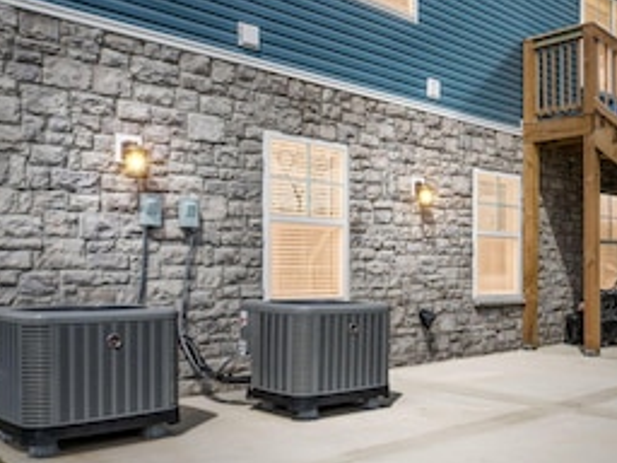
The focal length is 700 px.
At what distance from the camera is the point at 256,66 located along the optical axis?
688cm

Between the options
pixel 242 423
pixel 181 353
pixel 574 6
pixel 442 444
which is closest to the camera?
pixel 442 444

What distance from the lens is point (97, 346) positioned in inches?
184

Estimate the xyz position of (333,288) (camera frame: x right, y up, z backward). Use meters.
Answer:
(0.29, -0.58, -7.27)

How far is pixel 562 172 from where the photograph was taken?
31.6 feet

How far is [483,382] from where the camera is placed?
654 centimetres

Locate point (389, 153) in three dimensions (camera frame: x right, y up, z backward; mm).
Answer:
(917, 857, -7784)

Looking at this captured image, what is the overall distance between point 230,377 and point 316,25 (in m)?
3.56

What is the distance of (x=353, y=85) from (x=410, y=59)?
98 cm

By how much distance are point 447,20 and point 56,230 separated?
505 centimetres

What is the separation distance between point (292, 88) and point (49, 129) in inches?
88.2

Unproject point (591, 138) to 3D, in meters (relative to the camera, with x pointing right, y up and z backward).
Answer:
(3.46, 1.16, -8.16)

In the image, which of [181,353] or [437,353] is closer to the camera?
[181,353]

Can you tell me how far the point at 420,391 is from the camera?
6.16 metres

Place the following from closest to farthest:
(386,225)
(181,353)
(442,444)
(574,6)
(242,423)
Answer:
(442,444) < (242,423) < (181,353) < (386,225) < (574,6)

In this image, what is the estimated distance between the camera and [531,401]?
551 centimetres

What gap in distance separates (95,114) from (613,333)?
7132 mm

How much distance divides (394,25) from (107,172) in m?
3.61

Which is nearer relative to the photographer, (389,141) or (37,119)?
(37,119)

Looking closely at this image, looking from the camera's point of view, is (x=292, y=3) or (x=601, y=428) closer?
(x=601, y=428)

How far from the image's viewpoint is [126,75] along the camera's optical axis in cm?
619

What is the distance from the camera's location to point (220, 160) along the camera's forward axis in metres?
6.61

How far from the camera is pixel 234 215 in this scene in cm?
664
